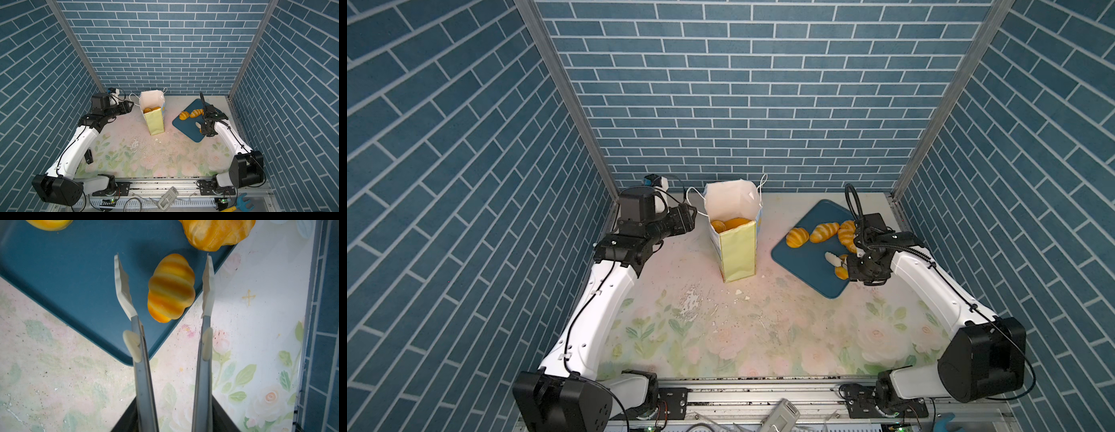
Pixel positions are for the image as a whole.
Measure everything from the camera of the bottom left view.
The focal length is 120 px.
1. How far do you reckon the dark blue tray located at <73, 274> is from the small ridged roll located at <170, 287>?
Around 154 millimetres, point to point.
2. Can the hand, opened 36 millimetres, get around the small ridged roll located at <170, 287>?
no
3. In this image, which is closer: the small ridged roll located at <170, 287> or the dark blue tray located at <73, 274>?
The small ridged roll is in front.
